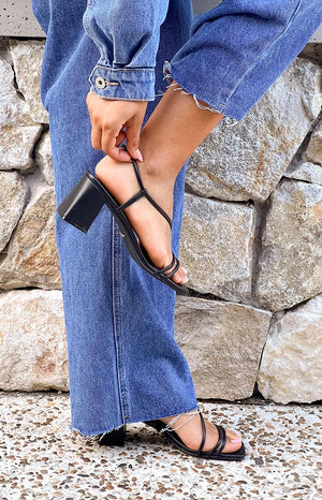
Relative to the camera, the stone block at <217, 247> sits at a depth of 173 centimeters.
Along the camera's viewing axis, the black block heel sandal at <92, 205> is 139 centimeters out.
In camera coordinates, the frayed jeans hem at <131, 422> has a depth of 155 centimeters.
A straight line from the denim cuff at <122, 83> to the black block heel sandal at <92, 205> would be 20 centimeters long.
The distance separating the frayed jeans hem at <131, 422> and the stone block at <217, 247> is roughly 37 centimeters.
